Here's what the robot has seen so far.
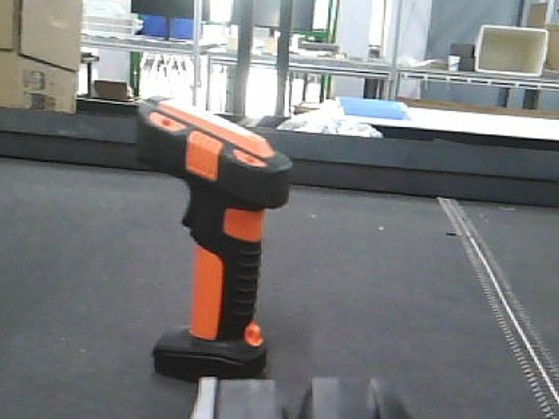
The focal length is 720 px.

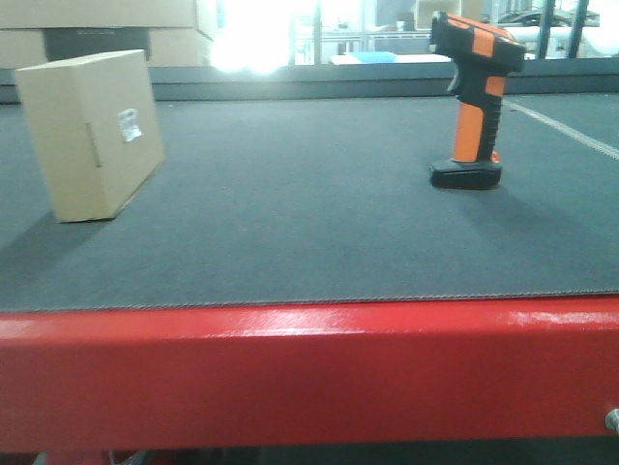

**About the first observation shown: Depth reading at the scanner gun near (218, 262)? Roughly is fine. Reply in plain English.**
Approximately 44cm.

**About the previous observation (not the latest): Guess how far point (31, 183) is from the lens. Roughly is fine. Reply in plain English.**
Somewhere near 102cm.

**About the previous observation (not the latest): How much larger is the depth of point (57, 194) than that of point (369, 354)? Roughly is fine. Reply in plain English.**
Point (57, 194) sits 40cm further back.

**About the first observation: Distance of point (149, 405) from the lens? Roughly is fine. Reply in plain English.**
46cm from the camera.

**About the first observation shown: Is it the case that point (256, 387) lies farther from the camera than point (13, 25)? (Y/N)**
N

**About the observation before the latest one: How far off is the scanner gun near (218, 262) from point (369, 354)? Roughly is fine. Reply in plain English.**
Straight line: 18cm.

